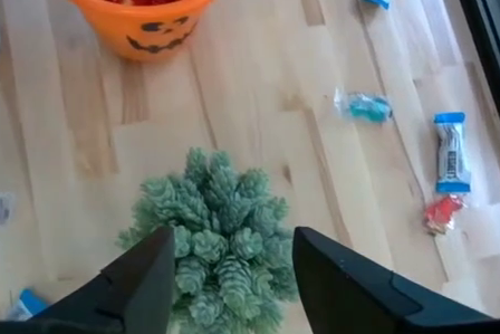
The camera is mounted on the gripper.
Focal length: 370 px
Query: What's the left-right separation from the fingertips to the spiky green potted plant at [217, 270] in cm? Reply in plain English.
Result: 0.6 centimeters to the left to line up with the spiky green potted plant at [217, 270].
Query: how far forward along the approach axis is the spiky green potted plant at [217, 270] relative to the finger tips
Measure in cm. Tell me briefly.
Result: Still 10.6 centimeters.
